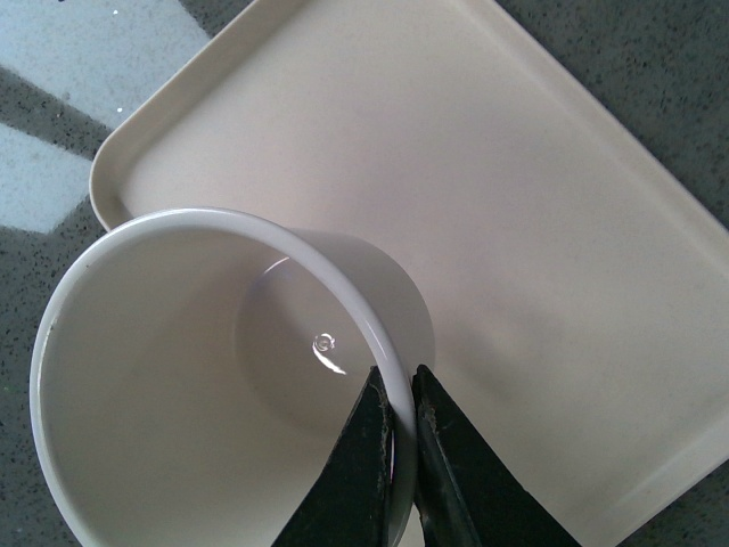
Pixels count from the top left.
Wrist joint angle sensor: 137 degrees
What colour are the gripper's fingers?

Black

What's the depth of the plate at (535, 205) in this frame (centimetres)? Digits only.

21.7

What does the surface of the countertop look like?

It is covered in small dark speckles.

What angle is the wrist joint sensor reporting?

The wrist joint sensor reports 137 degrees.

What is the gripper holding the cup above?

The cup is being held over a pale, flat tray.

